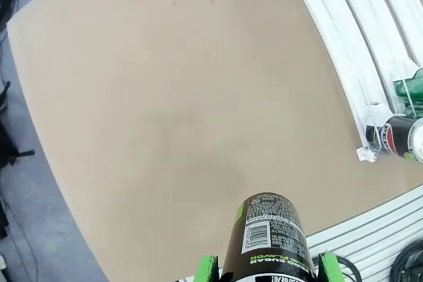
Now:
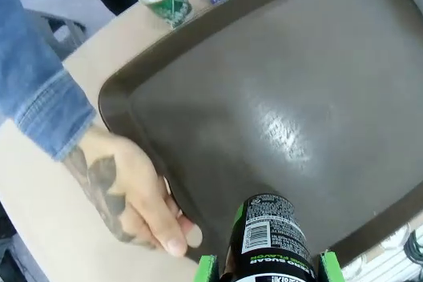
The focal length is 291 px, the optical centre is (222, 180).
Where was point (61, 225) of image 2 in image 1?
[88, 94]
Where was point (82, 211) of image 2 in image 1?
[120, 78]
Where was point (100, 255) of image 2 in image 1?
[129, 133]
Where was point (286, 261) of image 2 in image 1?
on the gripper
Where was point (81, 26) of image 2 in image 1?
out of view
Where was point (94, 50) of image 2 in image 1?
out of view
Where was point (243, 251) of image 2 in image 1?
on the gripper
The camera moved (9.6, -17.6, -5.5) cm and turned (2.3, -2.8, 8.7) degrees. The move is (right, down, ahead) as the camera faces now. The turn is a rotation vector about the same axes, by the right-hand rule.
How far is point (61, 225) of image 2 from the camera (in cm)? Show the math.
Same point in image 1: (88, 94)
Lens distortion: too large to triangulate
Estimated depth ≈ 49.7 cm
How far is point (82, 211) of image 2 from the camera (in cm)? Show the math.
Same point in image 1: (120, 78)
Lens distortion: too large to triangulate
Estimated depth ≈ 48.8 cm
